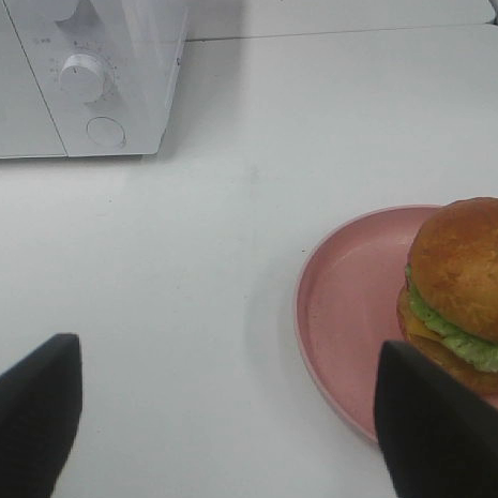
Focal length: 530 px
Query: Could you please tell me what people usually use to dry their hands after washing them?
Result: A towel.
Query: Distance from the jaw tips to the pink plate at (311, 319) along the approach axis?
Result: 24.3 cm
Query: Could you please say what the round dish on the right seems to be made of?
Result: It seems to be made of plastic or ceramic.
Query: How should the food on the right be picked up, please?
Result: Gently, keeping its layers together.
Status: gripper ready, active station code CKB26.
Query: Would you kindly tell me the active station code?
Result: CKB26
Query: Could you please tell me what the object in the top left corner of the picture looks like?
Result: It is a light grey, box-shaped object with a round knob on its front.
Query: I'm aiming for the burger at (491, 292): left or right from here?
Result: right
